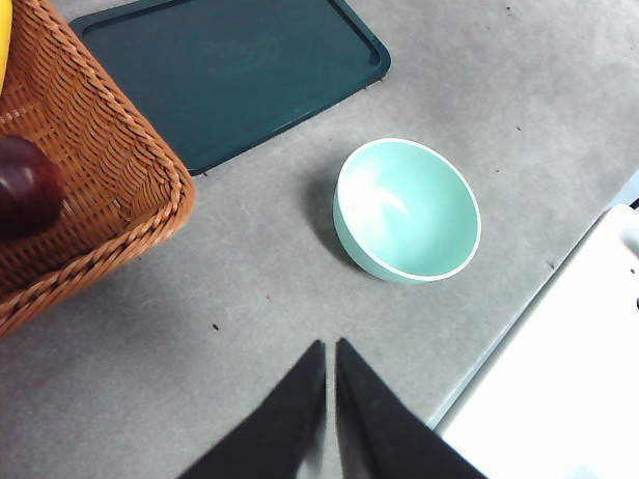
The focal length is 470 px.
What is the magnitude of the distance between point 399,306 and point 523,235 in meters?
0.162

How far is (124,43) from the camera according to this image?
1.295 ft

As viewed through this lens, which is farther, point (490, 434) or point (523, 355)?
point (523, 355)

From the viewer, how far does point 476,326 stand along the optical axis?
0.396 m

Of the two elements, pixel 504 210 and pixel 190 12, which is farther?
pixel 504 210

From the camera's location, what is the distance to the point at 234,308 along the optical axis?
0.338m

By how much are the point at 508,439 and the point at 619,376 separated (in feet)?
0.459

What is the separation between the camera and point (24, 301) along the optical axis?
242 millimetres

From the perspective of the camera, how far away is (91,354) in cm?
29.9

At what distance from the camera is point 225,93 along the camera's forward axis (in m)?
0.407

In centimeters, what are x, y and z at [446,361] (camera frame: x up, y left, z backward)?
(-9.7, -10.1, -37.4)

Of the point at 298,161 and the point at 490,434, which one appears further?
the point at 298,161

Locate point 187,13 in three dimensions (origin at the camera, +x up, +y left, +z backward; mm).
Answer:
(202, 118, -428)

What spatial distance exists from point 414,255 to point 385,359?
9.1 cm

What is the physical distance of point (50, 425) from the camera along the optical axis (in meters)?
0.277

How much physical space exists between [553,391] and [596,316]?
97mm

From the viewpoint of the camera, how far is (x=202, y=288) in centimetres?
33.7

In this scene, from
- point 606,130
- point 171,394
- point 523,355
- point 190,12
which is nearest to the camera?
point 171,394

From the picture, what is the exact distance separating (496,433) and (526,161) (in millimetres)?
284

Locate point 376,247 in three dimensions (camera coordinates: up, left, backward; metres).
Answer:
(-0.007, -0.048, -0.398)

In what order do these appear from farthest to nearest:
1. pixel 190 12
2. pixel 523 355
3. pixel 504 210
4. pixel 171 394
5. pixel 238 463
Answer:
1. pixel 504 210
2. pixel 190 12
3. pixel 523 355
4. pixel 171 394
5. pixel 238 463

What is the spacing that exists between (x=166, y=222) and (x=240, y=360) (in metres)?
0.108

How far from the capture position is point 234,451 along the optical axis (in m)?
0.074
